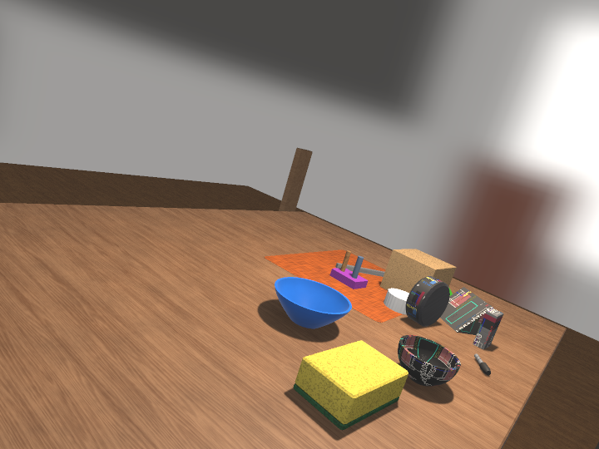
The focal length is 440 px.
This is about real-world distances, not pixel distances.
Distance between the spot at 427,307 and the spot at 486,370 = 13.4 cm
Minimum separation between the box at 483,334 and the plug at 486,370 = 5.3 cm
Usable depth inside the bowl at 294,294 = 4.0 cm
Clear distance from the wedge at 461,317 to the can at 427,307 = 3.7 cm
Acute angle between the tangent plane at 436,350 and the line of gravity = 9 degrees
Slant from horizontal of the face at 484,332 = 90 degrees
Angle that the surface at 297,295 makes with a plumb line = 41 degrees
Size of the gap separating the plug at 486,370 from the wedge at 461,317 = 9.1 cm
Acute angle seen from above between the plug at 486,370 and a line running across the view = 88 degrees
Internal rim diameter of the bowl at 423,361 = 7.3 cm
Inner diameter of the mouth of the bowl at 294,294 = 11.1 cm
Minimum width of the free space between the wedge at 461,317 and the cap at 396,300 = 5.6 cm
